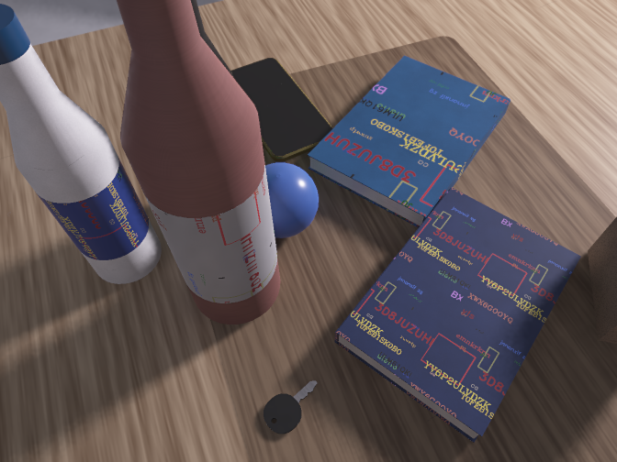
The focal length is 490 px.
which one closer to camera, the book seen at 409,138 or the key seen at 286,410?

key

which one closer to camera, the point at 182,50 or the phone seen at 282,110?

point at 182,50

which one closer to camera, the point at 286,131 or the point at 34,21?

point at 286,131

which one closer to camera, the point at 440,145 or the point at 0,44?

point at 0,44

What distance separates the key seen at 286,410 from the book seen at 409,138? Answer in millimeters. Leave out the unit.

286

depth of the point at 365,84
Answer in millimeters. Leave out the unit.

572

Where along the depth axis is the point at 432,88, counting from the camera? Answer in millimeters. Leave out the unit.

536

Calculate the distance from the point at 0,44 to the phone seen at 282,110. Answer in millimeters. Leave out the unit.

314

